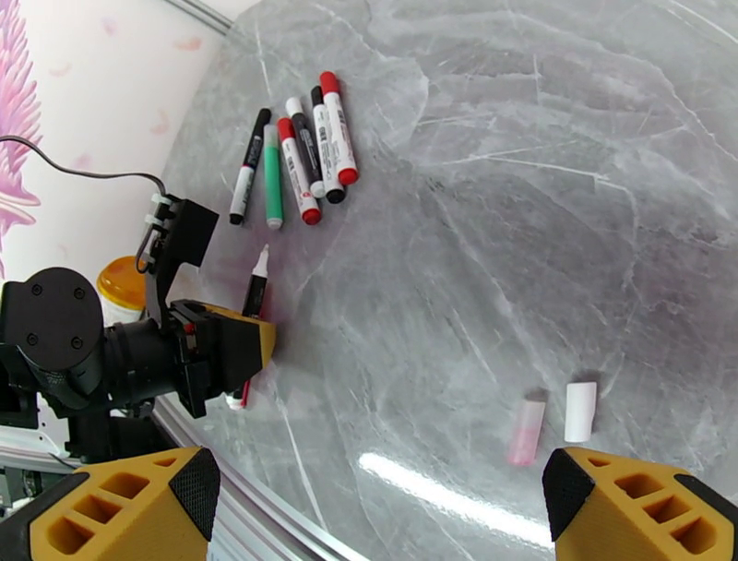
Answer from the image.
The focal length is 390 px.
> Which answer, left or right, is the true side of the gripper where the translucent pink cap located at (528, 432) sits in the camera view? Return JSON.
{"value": "right"}
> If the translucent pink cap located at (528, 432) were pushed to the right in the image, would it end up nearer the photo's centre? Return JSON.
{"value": "no"}
